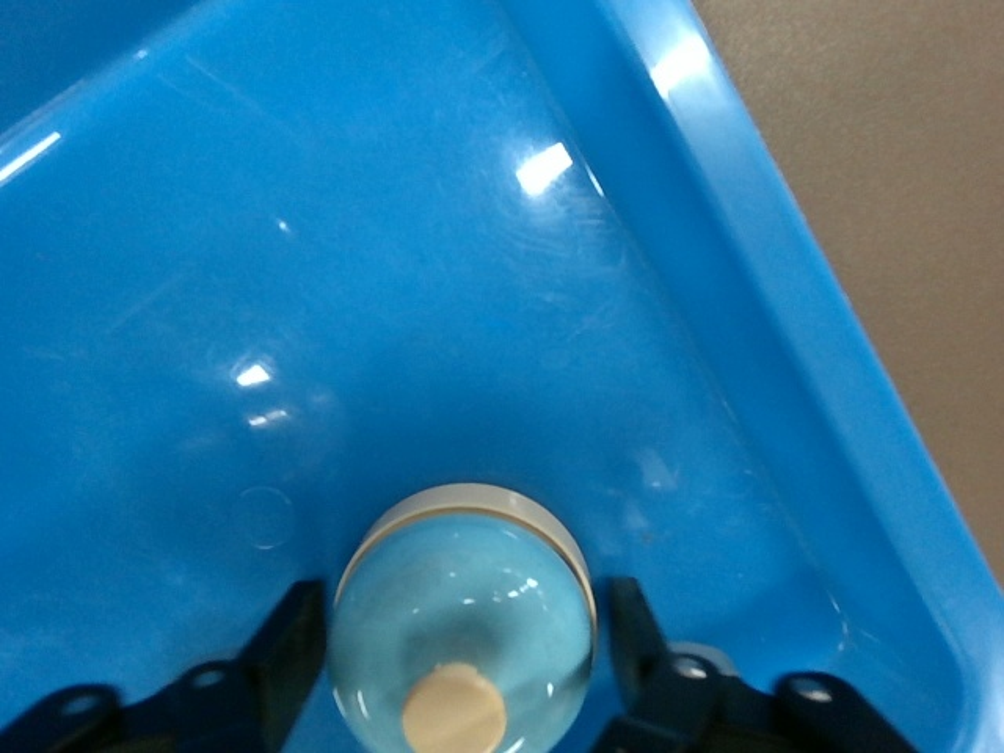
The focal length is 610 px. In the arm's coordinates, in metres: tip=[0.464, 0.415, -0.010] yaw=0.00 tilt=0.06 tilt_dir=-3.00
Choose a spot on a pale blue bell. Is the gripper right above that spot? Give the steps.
Pale blue bell: at (461, 628)
Spot straight below the gripper: (465, 599)
Error right in the picture ≈ 0.004 m
Error up in the picture ≈ 0.015 m, ignoring height (the point only appears below the landing spot because of the viewpoint)
Picture right, in the arm's axes = (cos(yaw), sin(yaw)) = (cos(0.00), sin(0.00)) = (1.000, 0.000)
Picture up, in the arm's axes = (-sin(yaw), cos(yaw)) = (0.000, 1.000)
Move = error right × picture right + error up × picture up = 0.004 × (1.000, 0.000) + 0.015 × (0.000, 1.000) = (0.004, 0.015) m
New position = tip + move = (0.464, 0.415) + (0.004, 0.015) = (0.468, 0.430) m
Distance to move = √(0.004² + 0.015²) = 0.016 m
Lined up (within 0.02 m)? 0.016 < 0.02, so yes
